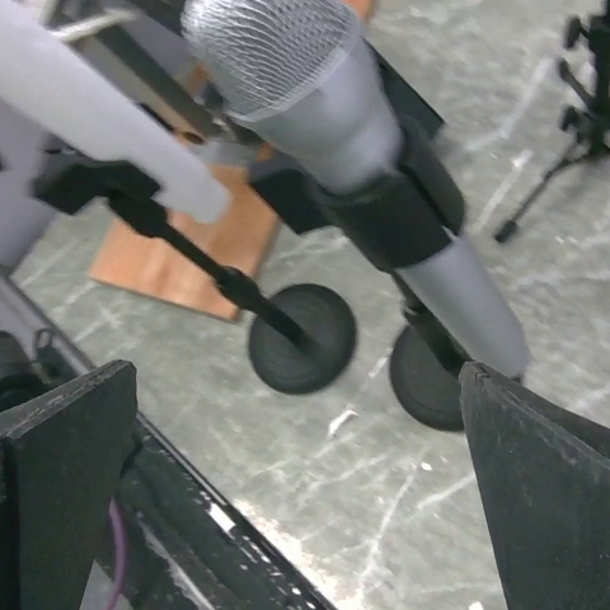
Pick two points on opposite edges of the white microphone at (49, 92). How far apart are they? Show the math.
Physical size ~ 3.3 cm
Edge pixels: (32, 118), (76, 53)
Size in the image = sqrt((76 - 32)**2 + (118 - 53)**2) = 78 px
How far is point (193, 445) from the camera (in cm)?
54.0
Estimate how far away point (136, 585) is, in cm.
50.2
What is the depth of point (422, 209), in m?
0.194
